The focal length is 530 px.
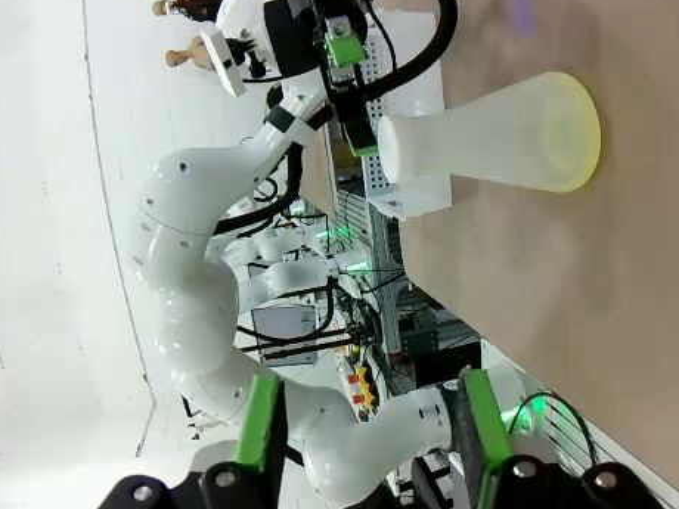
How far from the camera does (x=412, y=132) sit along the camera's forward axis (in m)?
0.372

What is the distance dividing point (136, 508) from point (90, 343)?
5.031m

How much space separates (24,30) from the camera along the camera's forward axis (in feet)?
12.588

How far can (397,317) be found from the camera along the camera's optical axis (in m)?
1.962

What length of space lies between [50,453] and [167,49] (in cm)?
363.4

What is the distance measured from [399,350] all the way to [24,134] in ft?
12.718

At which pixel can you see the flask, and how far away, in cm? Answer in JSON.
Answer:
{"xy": [496, 148], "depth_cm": 38.5}

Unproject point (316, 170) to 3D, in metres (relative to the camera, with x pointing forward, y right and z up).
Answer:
(2.000, -0.087, 0.318)

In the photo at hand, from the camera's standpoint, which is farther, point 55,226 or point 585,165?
point 55,226

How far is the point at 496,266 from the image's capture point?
626 mm

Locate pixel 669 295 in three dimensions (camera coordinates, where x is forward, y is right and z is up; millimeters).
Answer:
(338, 241, -30)

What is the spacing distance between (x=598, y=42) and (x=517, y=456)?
37.3cm

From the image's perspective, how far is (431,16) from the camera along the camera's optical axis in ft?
2.145

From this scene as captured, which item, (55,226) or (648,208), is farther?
(55,226)

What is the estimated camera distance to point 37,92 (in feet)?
13.081

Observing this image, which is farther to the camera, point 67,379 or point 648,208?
point 67,379

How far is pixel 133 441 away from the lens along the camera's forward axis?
422.3 cm

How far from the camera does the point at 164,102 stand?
4.258 m
